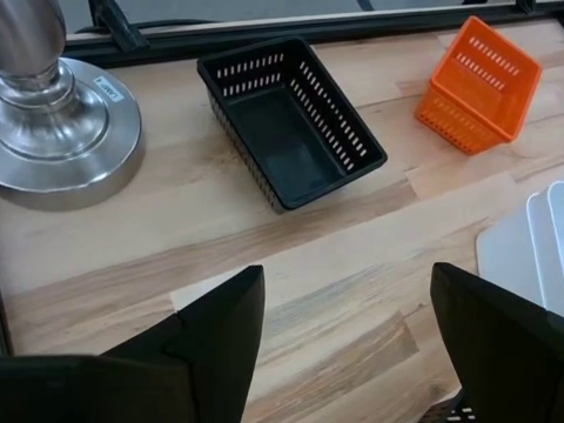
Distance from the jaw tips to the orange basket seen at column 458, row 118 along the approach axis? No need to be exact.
Something like 347 millimetres.

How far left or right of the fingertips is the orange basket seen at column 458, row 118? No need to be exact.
From here, 154 millimetres to the right.

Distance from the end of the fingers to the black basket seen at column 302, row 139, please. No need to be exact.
303 millimetres away.

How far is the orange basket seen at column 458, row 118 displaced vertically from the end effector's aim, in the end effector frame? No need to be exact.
12 millimetres up.

